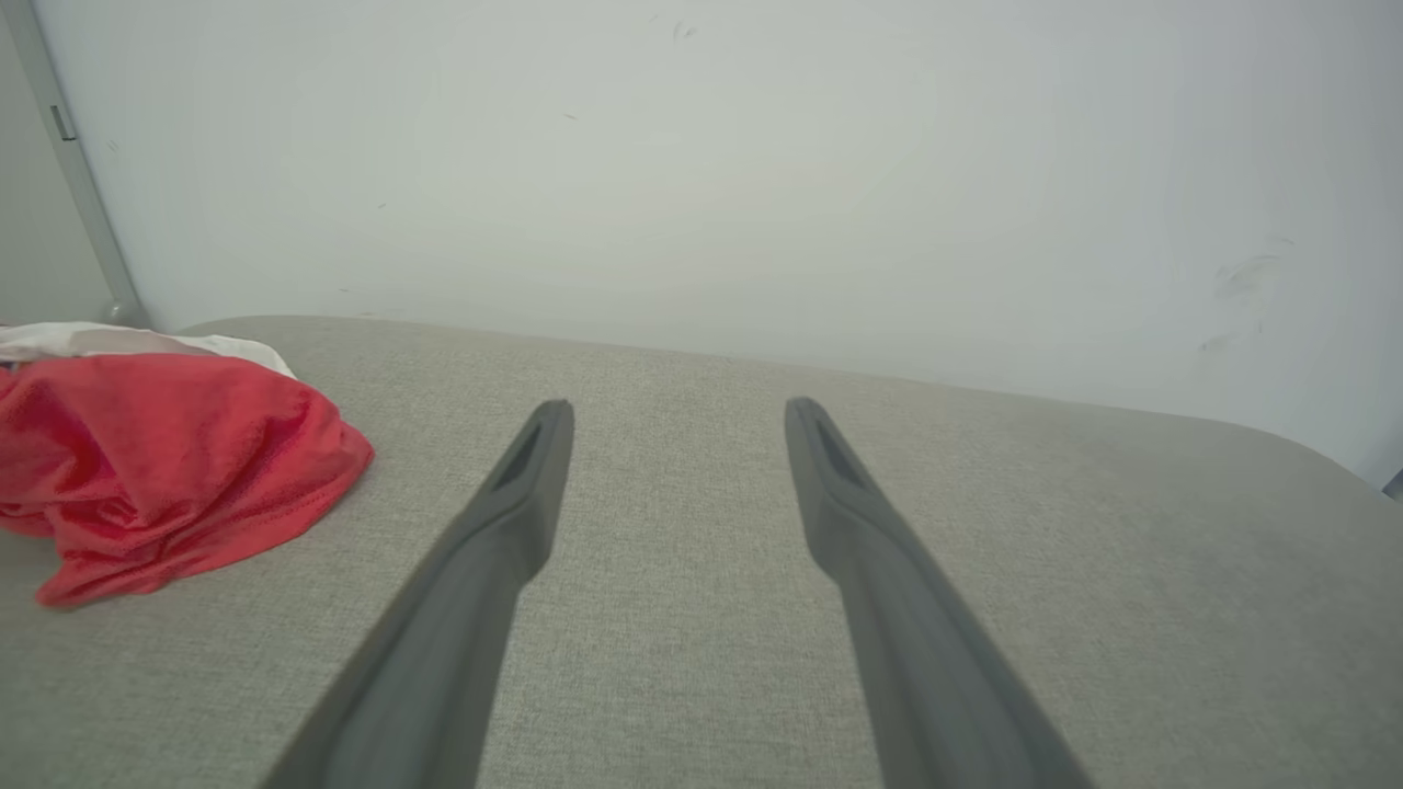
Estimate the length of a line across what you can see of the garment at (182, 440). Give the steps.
Physical span: about 9.7 cm
Endpoints: (177, 355), (192, 574)
Span in the image = sqrt((192 - 177)^2 + (574 - 355)^2) = 220 px
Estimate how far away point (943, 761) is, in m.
0.05
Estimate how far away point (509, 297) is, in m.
0.66
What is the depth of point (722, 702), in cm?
21.3
